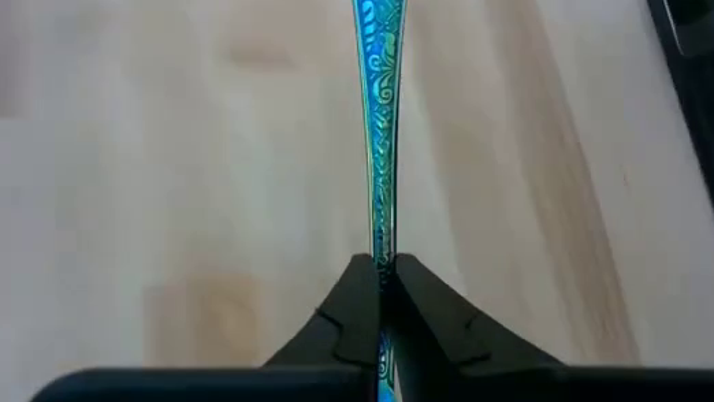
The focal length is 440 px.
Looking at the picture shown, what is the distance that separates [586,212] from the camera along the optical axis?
210 mm

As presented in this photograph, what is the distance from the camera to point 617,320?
203 mm

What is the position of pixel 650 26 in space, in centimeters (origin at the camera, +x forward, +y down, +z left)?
(23.4, -9.2, -15.4)

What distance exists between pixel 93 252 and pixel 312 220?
0.291ft

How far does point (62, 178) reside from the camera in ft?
0.577

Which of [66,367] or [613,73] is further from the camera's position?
[613,73]

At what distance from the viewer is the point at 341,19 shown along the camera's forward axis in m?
0.208

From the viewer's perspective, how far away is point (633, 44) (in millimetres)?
231

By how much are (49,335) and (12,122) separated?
0.290 feet

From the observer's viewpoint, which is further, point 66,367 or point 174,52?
point 174,52

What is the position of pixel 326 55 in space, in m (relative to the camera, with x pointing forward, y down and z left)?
(0.203, -0.067, 0.014)

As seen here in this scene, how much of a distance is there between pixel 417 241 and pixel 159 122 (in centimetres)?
12.3

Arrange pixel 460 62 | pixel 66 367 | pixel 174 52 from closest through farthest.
pixel 66 367
pixel 174 52
pixel 460 62

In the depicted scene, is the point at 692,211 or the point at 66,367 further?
the point at 692,211

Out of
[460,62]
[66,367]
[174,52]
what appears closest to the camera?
[66,367]

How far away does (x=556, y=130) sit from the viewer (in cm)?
21.5

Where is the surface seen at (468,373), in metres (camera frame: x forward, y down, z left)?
(0.057, 0.022, -0.014)

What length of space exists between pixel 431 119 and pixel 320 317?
0.492 feet

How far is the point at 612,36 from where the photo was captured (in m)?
0.229

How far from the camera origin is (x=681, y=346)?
0.206m

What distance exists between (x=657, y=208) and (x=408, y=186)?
4.86 inches

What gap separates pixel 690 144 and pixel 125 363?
0.915ft

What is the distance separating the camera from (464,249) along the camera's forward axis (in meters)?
0.198
